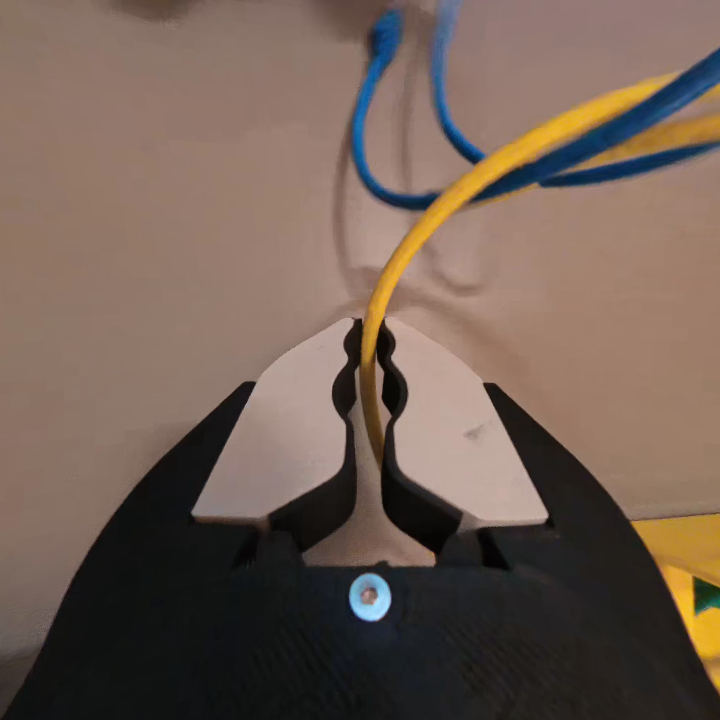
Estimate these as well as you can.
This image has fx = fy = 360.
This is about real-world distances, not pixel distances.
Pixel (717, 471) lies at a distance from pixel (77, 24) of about 43.5 cm.
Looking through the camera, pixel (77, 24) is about 17.8 cm away.
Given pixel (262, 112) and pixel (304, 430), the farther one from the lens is pixel (262, 112).
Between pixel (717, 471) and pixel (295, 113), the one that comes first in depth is pixel (295, 113).
